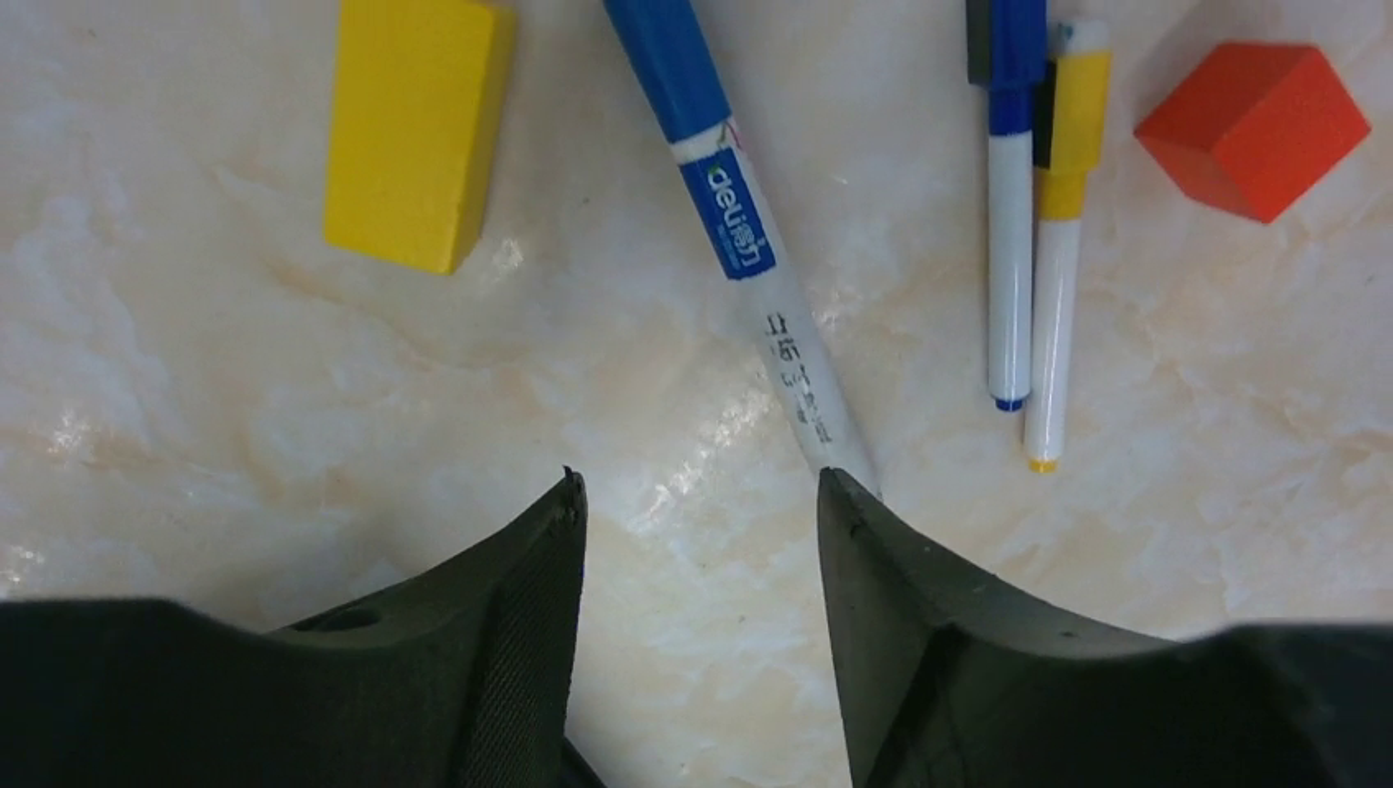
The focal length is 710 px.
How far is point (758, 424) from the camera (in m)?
0.192
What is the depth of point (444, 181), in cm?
13.2
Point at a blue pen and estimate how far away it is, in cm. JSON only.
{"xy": [679, 66], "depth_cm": 13.7}
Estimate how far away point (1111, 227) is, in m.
0.174
